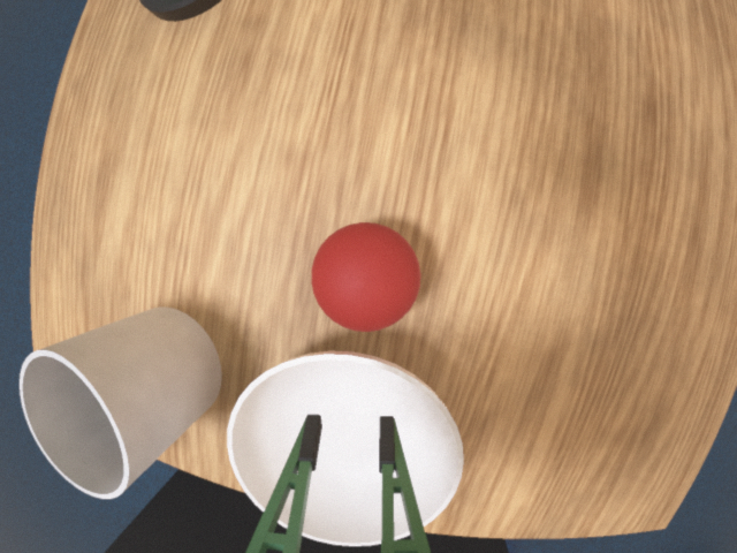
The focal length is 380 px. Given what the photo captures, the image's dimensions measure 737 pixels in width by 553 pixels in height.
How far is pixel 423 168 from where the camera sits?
0.214m

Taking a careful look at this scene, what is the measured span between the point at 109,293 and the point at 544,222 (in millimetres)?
309

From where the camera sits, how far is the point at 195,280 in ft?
0.766

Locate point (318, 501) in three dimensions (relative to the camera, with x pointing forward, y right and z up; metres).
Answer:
(0.225, -0.034, -0.154)

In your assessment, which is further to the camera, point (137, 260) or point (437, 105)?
point (137, 260)

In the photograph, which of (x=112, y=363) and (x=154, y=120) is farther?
(x=154, y=120)

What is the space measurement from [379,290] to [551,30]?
0.684ft

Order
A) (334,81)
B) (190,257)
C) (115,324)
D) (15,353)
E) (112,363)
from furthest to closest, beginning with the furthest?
(15,353), (190,257), (334,81), (115,324), (112,363)

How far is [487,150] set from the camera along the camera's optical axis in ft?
0.686

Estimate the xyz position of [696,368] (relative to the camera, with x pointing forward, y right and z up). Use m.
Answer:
(0.213, 0.260, -0.073)

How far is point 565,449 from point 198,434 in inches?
10.79

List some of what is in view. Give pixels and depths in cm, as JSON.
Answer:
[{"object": "mug", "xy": [134, 387], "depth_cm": 15.3}, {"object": "ball", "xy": [365, 277], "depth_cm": 16.7}, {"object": "bowl", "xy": [344, 442], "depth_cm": 23.6}]

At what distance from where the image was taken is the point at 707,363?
212 mm

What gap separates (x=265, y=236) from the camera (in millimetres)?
226

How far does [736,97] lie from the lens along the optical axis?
0.595 ft

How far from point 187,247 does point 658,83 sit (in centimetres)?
35.3

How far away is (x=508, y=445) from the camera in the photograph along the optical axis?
0.232 meters

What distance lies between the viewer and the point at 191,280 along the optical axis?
234mm
